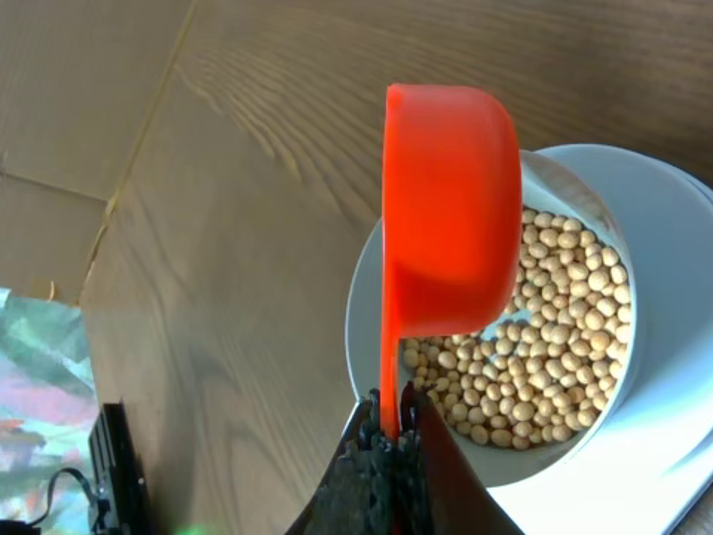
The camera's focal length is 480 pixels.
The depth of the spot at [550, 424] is 17.6 cm.
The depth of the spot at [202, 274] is 53.6 cm.
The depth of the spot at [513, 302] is 19.6 cm.
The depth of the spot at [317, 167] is 41.4 cm.
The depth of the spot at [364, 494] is 6.5 cm.
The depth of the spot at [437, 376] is 20.9 cm.
